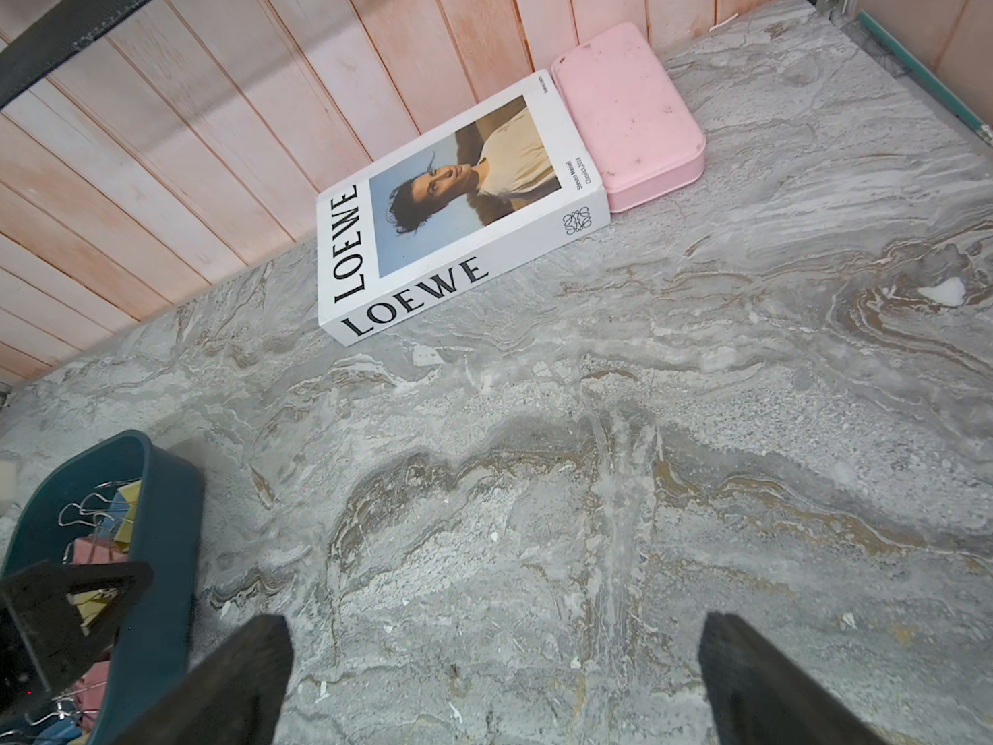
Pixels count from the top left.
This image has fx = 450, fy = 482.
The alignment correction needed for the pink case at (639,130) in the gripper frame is 0.12 meters right and 0.09 meters up.
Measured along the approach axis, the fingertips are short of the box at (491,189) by 0.37 meters.
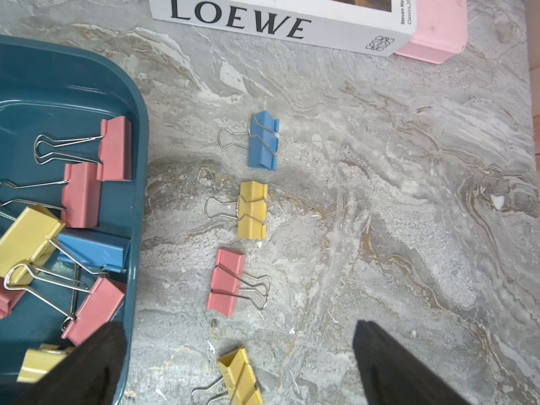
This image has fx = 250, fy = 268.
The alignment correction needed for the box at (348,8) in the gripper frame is 0.10 meters right and 0.13 meters up.
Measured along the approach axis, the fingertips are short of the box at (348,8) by 0.24 meters.
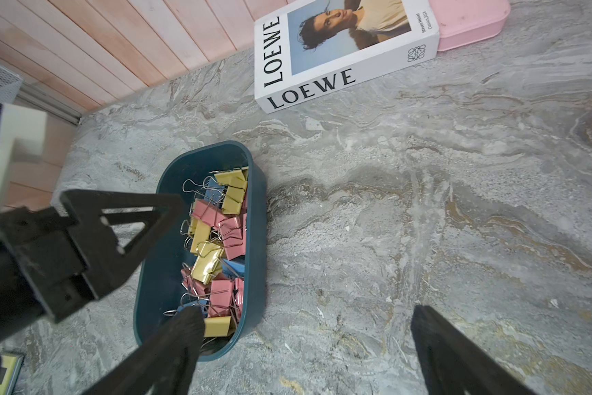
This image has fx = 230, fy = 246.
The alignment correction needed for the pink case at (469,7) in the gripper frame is 0.21 meters right and 0.15 meters up.
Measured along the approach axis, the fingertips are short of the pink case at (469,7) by 0.31 meters.
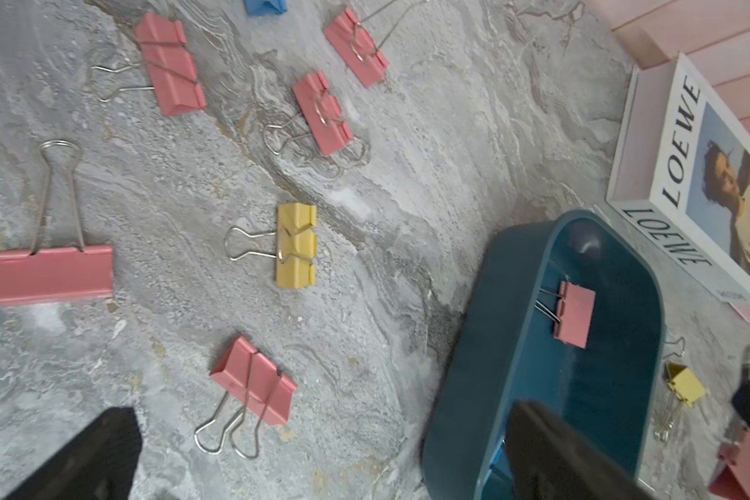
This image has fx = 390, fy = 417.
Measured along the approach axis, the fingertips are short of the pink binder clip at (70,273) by 0.10 meters.
